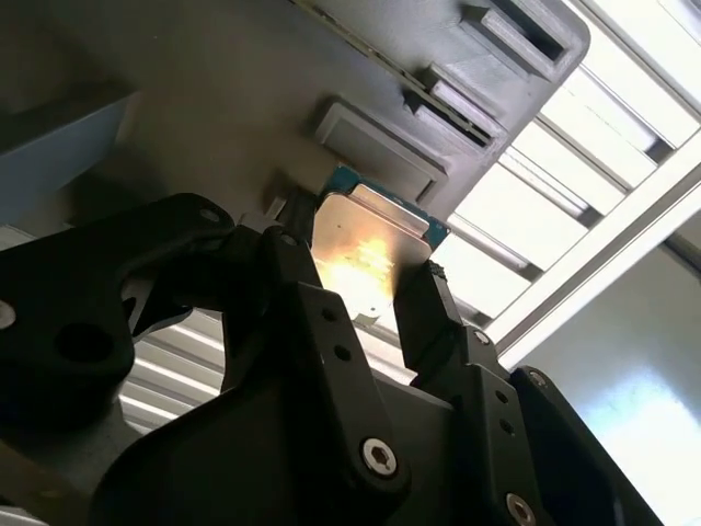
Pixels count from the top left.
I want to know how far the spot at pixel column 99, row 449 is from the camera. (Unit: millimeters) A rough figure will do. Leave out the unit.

60

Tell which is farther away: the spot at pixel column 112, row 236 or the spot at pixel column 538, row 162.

spot at pixel column 538, row 162

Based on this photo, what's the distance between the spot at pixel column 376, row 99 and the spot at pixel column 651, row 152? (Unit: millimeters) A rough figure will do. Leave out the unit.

131

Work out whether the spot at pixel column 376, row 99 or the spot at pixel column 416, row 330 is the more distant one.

spot at pixel column 376, row 99

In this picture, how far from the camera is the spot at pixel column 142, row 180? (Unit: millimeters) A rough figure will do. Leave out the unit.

195

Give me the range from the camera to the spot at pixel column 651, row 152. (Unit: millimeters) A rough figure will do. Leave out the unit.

197

